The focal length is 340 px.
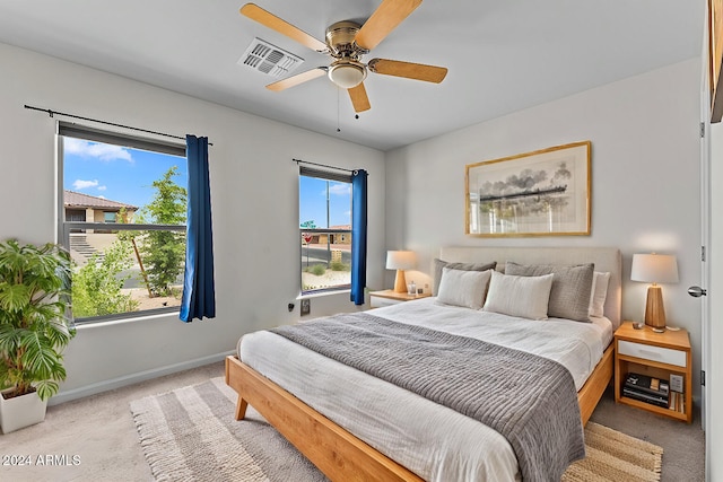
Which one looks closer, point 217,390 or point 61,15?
point 61,15

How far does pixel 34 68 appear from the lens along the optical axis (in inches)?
95.8

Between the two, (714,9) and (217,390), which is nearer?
(714,9)

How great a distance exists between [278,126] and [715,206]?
3.60m

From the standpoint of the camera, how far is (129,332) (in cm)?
287

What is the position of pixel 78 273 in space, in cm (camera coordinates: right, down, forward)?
(-227, 26, 275)

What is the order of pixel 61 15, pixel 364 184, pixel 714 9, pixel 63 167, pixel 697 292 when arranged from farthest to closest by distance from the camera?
1. pixel 364 184
2. pixel 63 167
3. pixel 61 15
4. pixel 697 292
5. pixel 714 9

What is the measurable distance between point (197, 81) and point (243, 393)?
2.49m

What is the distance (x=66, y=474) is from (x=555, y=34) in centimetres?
381

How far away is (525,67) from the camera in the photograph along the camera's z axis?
2621mm

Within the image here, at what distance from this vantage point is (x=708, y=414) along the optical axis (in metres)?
1.43

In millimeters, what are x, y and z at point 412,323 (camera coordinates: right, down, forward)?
(391, 628, 2611)

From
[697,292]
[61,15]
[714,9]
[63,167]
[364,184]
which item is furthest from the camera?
[364,184]

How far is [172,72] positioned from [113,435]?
2.61 metres

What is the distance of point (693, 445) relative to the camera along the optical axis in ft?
6.57

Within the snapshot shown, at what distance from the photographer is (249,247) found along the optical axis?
3.56 meters

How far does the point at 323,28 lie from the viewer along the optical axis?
2.18 meters

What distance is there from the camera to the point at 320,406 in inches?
65.9

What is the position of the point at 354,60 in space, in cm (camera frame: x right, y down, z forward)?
(-5, -113, 214)

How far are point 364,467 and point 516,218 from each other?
114 inches

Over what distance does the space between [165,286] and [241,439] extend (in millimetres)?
1771

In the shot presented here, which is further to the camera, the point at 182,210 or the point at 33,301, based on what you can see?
the point at 182,210

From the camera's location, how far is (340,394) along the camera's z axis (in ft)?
5.20
